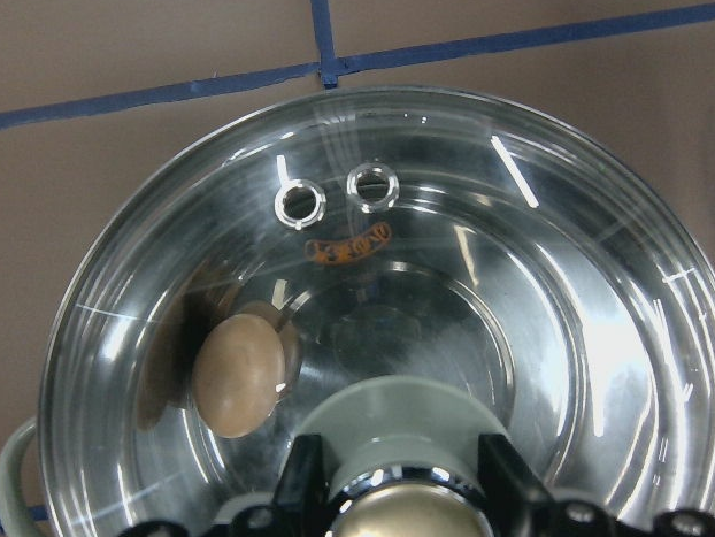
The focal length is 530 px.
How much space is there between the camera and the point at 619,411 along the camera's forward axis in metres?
0.220

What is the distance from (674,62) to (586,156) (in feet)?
0.585

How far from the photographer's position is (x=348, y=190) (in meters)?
0.219

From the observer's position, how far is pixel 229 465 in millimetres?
253

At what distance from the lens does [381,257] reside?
0.254m

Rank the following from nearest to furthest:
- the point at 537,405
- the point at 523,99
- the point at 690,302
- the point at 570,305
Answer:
1. the point at 690,302
2. the point at 570,305
3. the point at 537,405
4. the point at 523,99

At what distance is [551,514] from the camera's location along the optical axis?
0.346 feet

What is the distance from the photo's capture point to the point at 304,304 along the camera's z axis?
0.262 meters

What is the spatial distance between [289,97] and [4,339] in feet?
0.732

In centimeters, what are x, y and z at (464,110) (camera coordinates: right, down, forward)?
(3.8, -5.6, 18.9)

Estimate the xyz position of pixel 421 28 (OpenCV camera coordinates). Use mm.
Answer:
(37, -138, 305)

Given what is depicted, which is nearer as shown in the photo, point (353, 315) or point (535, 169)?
point (535, 169)

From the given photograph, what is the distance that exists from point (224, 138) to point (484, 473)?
0.138m

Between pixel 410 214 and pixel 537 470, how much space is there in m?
0.140

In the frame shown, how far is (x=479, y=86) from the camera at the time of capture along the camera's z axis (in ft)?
1.008

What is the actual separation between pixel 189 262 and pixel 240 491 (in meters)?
0.120

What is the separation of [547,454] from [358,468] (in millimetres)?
156

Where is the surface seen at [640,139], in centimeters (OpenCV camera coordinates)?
(16.6, -7.6, 30.9)

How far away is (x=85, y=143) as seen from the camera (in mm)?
310

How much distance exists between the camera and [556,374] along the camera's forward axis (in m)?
0.248

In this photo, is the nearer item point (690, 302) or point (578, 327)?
point (690, 302)

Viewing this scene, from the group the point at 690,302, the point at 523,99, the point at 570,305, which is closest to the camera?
the point at 690,302
